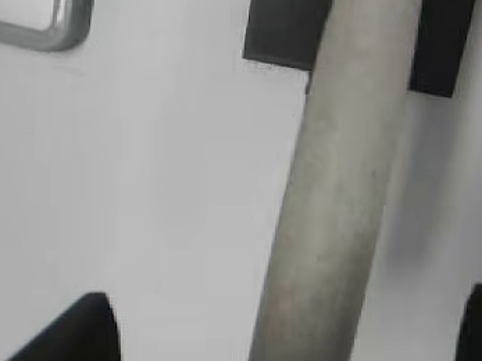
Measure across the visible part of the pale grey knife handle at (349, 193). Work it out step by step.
Actual size ≈ 1.9 cm
Opposite edges: (288, 180), (385, 202)
Apparent size = √((385 − 288)² + (202 − 180)²) = 99 px
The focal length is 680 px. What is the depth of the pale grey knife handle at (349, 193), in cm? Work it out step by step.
Distance = focal length × actual size / apparent size = 680 × 1.9 / 99 = 13.1 cm
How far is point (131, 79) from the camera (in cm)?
26.7
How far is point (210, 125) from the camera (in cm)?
26.9
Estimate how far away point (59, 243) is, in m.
0.288
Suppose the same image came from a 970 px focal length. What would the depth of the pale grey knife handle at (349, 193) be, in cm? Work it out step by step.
Distance = focal length × actual size / apparent size = 970 × 1.9 / 99 = 18.6 cm
